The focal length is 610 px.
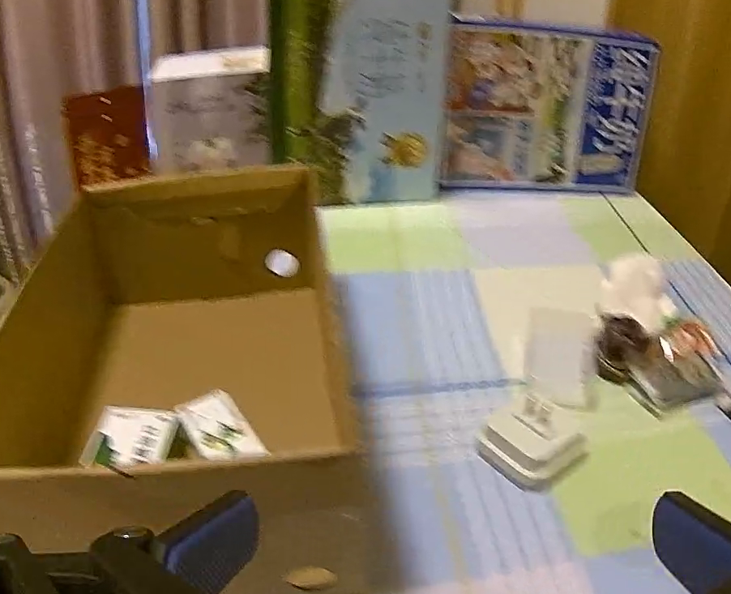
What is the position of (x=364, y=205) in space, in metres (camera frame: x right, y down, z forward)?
(-0.003, -0.114, 0.748)

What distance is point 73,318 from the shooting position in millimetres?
459

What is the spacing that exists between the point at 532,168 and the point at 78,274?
57.3 centimetres

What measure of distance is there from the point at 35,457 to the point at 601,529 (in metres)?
0.378

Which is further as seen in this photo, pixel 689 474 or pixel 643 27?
pixel 643 27

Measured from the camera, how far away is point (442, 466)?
40.8 centimetres

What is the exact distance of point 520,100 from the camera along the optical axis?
0.723m

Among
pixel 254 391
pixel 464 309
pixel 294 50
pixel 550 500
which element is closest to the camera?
pixel 550 500

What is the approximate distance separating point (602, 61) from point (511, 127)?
0.489 ft

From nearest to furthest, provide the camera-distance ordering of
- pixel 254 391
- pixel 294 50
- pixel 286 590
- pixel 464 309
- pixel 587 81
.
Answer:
pixel 286 590 < pixel 254 391 < pixel 464 309 < pixel 294 50 < pixel 587 81

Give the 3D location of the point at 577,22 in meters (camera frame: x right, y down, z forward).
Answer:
(0.320, -0.446, 0.850)

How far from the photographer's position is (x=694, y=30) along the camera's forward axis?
76.2 centimetres

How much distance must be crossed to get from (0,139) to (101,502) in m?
1.599

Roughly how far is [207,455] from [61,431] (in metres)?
0.124

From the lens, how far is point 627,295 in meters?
0.522

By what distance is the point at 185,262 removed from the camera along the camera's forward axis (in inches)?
21.73

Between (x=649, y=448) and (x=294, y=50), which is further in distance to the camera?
(x=294, y=50)

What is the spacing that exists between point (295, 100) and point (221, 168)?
0.118 m

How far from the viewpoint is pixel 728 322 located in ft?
1.781

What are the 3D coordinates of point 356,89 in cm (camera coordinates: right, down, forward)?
(-1.6, -23.7, 66.3)

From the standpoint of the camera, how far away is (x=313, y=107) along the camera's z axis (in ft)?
2.191

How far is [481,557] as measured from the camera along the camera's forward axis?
34.1 centimetres

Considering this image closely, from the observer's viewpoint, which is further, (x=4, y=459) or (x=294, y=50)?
(x=294, y=50)
